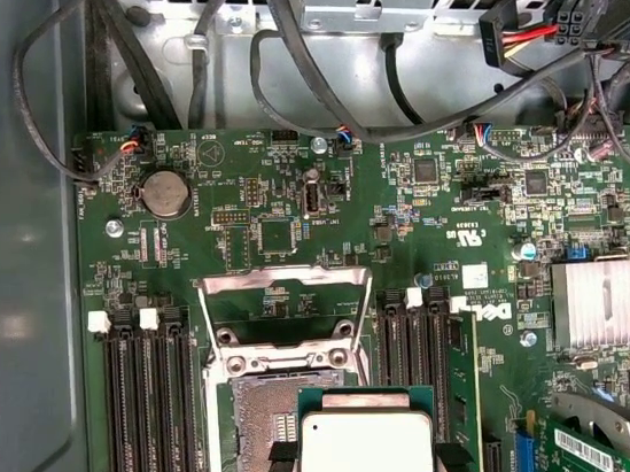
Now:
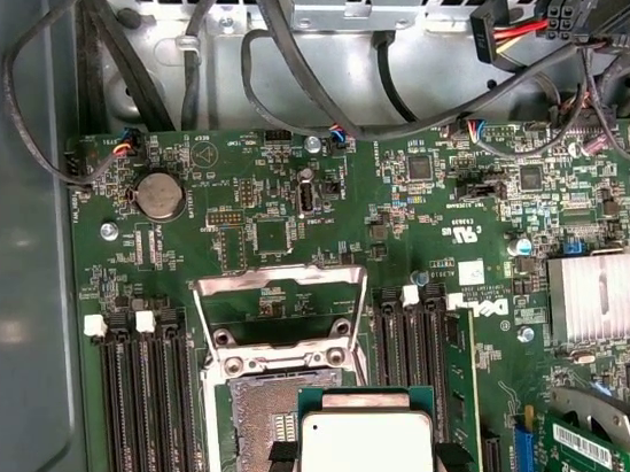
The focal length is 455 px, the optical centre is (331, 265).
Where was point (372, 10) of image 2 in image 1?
[382, 13]
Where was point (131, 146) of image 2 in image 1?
[138, 143]
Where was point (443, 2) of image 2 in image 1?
[452, 6]
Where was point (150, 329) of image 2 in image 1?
[154, 326]
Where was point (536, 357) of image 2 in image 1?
[538, 362]
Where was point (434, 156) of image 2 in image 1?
[440, 159]
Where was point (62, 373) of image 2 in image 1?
[65, 369]
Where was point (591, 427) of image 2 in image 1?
[593, 433]
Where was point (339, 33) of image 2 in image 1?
[347, 35]
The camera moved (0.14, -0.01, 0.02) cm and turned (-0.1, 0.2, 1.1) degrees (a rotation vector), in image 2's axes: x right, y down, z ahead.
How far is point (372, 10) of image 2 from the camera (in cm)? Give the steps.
Match in image 1: (382, 13)
Lens distortion: small
With the camera's turn undone = (382, 13) rotated by (0.1, -0.2, -1.1) degrees = (376, 11)
Shift in x = 376 − 372 = 4 px, too small to triangulate
Depth ≈ 13.8 cm
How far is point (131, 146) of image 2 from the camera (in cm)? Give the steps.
Match in image 1: (138, 143)
Lens distortion: small
With the camera's turn undone = (138, 143) rotated by (0.1, -0.2, -1.1) degrees = (134, 146)
Shift in x = 134 − 131 = 3 px, too small to triangulate
Depth ≈ 18.9 cm
